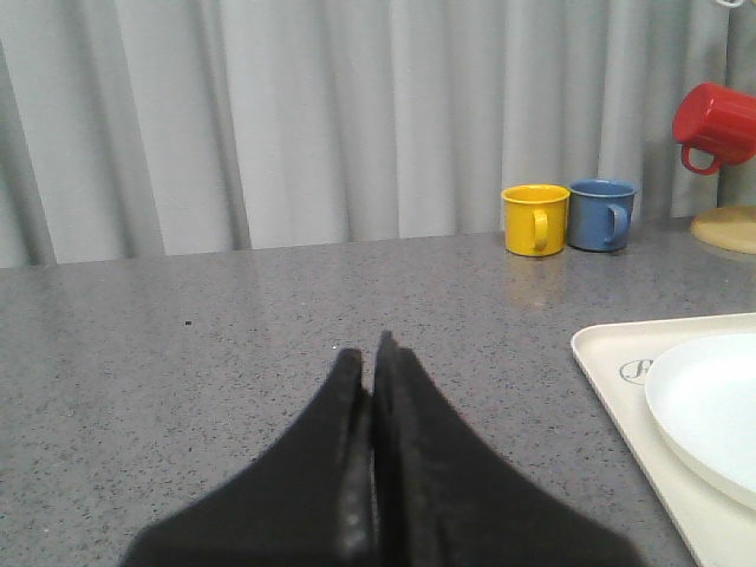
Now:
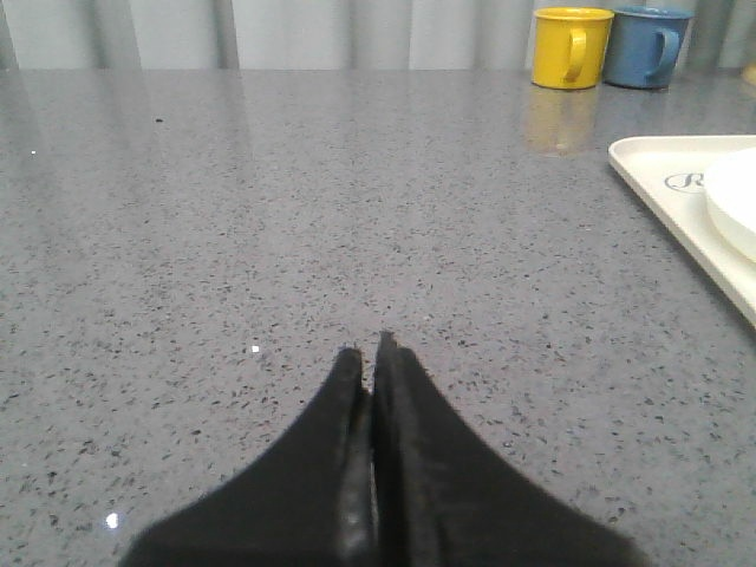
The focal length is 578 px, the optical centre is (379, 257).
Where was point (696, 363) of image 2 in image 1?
out of view
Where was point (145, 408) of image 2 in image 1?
out of view
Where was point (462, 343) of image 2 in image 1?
out of view
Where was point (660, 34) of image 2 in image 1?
[611, 210]
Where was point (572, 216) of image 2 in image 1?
[542, 419]
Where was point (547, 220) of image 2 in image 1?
[522, 425]
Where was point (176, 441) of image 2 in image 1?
out of view
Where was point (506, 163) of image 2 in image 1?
[486, 356]
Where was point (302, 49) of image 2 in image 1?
[306, 230]
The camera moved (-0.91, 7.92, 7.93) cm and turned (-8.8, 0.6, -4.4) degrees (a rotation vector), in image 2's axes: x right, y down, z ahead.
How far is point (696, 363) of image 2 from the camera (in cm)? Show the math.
In image 1: out of view, so can't triangulate
Depth by eye ≈ 21.8 cm
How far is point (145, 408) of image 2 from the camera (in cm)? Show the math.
In image 1: out of view, so can't triangulate
Depth by eye ≈ 19.9 cm
